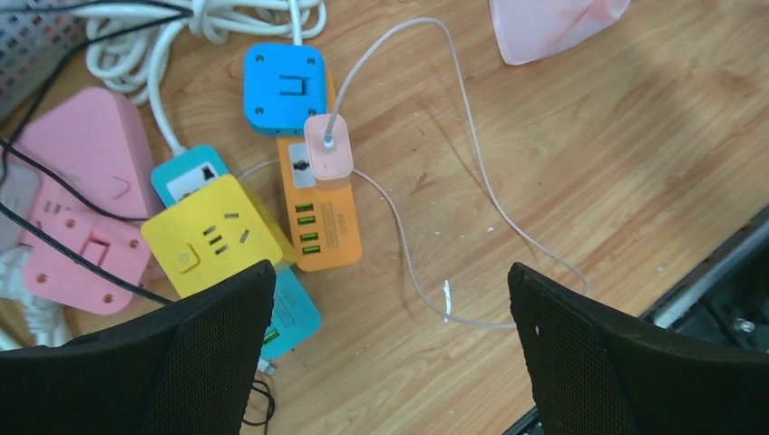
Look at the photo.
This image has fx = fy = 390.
From the camera's own point of view, is the yellow adapter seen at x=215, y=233 toward its right or left?
A: right
B: left
Answer: B
Is the yellow adapter lost if only the left half of the frame is kept?
A: yes
B: no
Answer: B
